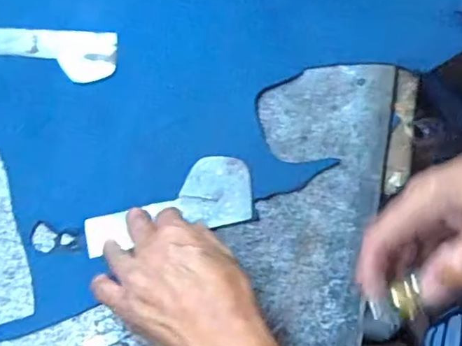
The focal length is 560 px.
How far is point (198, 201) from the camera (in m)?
0.47
